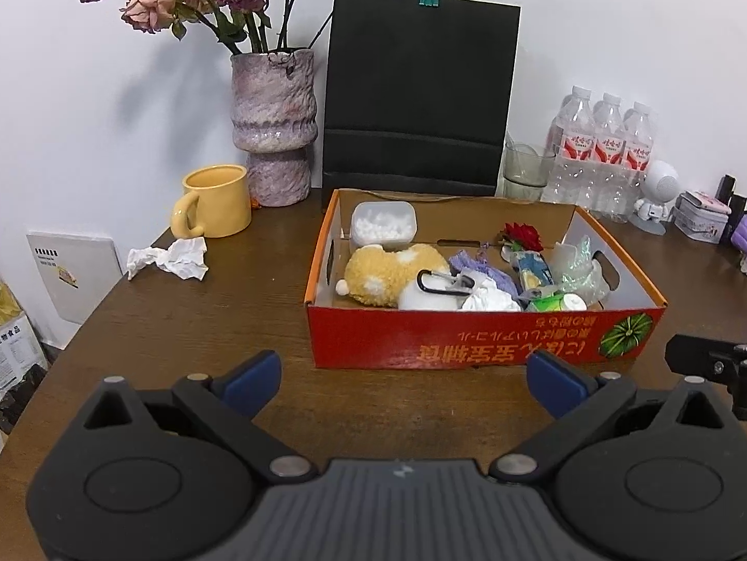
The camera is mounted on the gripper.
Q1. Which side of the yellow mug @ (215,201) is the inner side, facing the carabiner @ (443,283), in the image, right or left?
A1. Right.

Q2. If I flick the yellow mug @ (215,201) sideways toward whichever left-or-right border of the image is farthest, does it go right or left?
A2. Right.

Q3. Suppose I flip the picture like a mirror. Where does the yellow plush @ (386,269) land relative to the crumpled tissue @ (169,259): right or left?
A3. Left.

